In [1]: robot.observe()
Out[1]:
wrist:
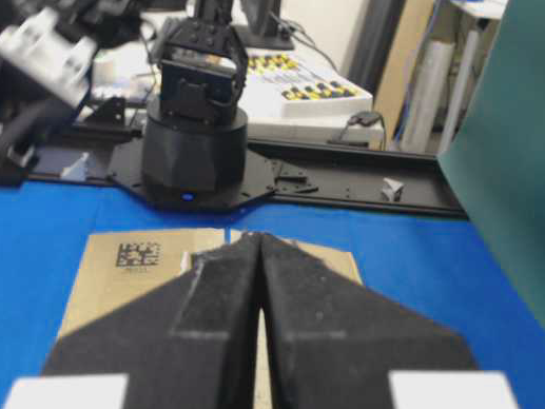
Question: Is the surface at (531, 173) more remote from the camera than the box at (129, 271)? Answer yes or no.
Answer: yes

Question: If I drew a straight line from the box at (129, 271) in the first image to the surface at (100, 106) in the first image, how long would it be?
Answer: 0.559 m

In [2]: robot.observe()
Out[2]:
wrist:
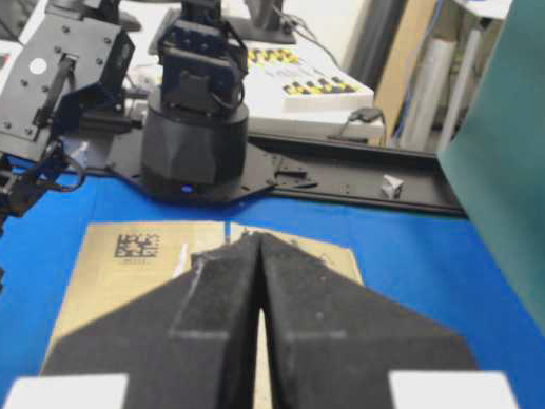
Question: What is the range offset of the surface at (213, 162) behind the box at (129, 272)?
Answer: 0.325 m

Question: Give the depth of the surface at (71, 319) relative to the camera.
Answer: 0.408 m

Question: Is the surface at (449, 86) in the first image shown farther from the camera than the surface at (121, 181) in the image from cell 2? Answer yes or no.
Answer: yes

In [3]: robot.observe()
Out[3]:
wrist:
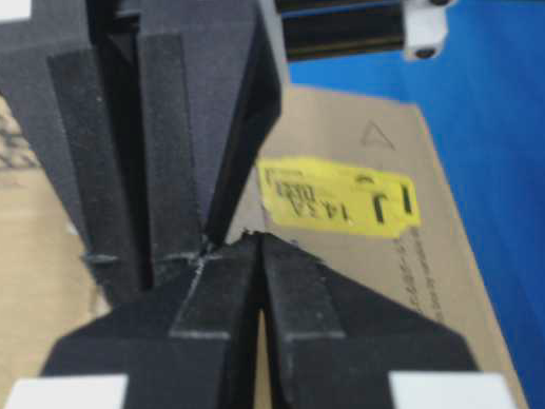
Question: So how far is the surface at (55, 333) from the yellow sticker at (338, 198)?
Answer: 0.108 m

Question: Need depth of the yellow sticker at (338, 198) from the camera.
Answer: 0.246 m

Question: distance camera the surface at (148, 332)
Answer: 0.095 m

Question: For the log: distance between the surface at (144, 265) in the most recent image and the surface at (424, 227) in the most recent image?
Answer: 0.130 m

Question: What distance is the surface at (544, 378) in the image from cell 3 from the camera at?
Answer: 0.335 m

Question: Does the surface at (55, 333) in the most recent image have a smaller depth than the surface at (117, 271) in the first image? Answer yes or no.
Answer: yes

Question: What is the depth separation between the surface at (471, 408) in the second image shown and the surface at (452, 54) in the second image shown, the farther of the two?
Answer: 2.699 m

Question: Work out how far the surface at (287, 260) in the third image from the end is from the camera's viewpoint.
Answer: 0.125 m

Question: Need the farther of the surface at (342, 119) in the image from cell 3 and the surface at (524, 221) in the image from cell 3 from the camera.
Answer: the surface at (524, 221) in the image from cell 3

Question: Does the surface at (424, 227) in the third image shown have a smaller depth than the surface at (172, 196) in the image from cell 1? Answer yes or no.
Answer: yes

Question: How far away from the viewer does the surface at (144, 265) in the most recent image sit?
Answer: 0.143 m

